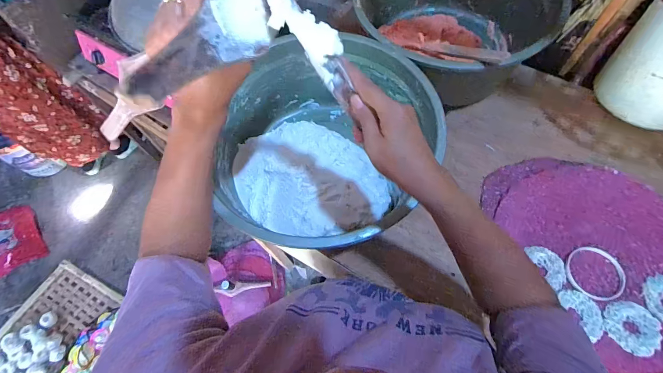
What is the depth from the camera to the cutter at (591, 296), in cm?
56.0
